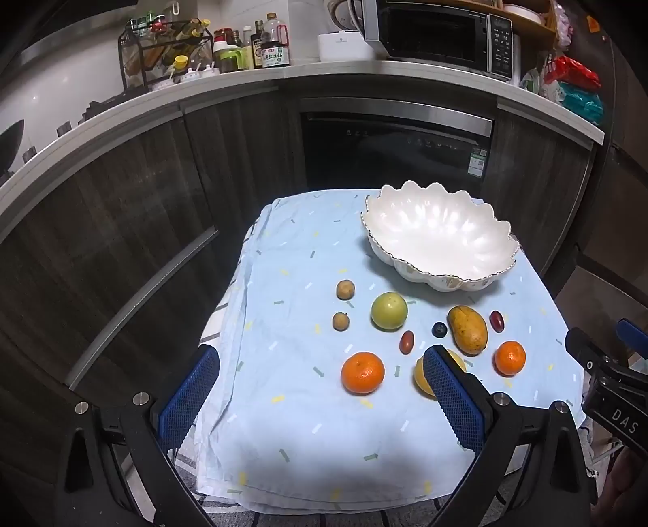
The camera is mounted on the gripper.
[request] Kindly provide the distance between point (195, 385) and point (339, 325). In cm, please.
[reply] 24
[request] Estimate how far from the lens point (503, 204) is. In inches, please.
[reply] 22
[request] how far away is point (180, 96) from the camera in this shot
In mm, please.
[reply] 356
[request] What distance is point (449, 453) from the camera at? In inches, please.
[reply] 7
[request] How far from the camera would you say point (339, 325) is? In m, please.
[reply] 0.31
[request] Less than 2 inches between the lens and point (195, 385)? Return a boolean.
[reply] false
